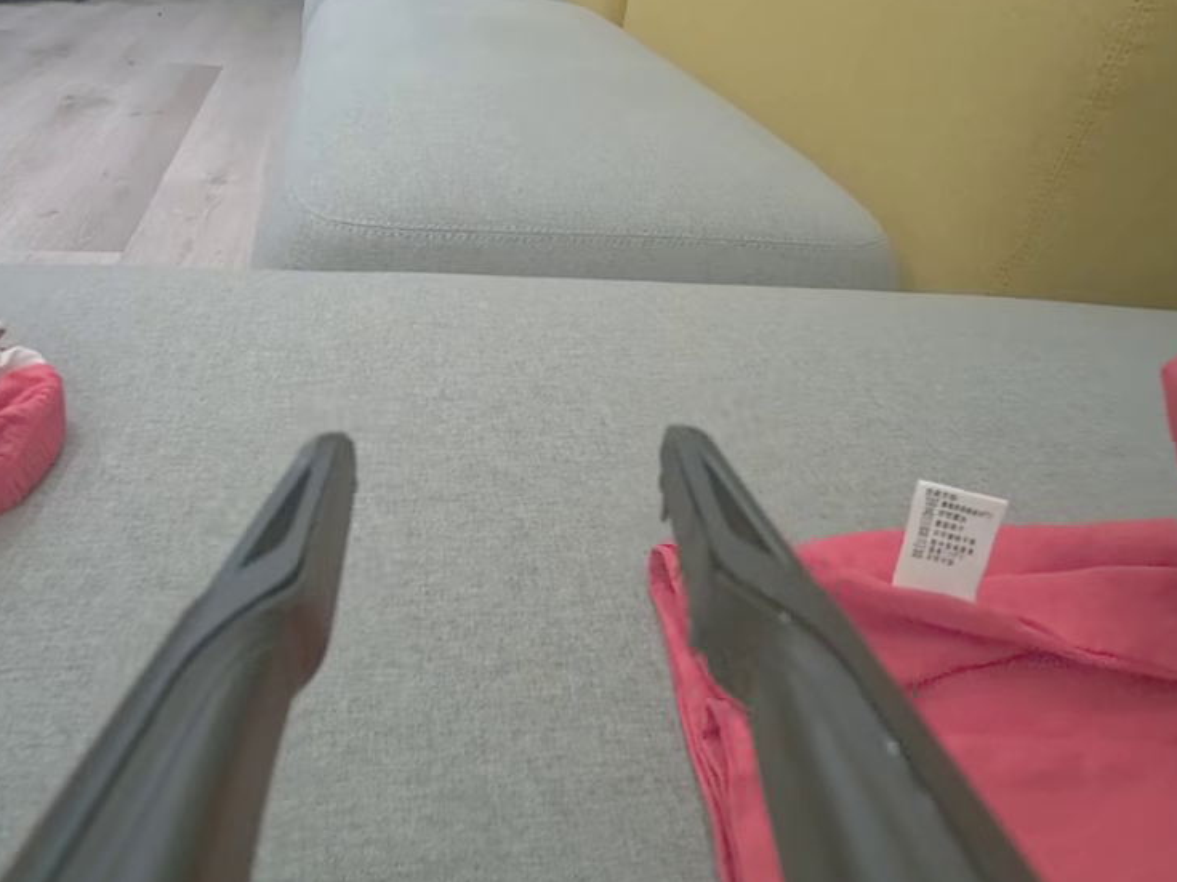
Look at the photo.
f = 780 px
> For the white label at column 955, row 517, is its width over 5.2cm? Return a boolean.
false
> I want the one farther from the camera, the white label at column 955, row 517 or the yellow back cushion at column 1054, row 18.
the yellow back cushion
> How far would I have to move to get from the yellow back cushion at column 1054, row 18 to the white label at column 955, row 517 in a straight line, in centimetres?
58.7cm
